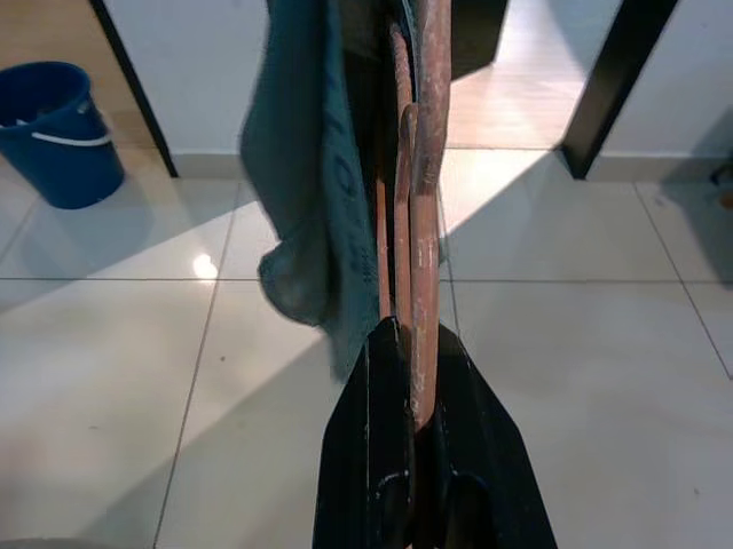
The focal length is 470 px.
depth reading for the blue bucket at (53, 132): 0.975 meters.
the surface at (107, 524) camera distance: 0.801 meters.
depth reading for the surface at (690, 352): 0.916 meters.
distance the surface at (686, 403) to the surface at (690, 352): 0.106 meters.
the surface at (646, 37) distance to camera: 0.909 meters.
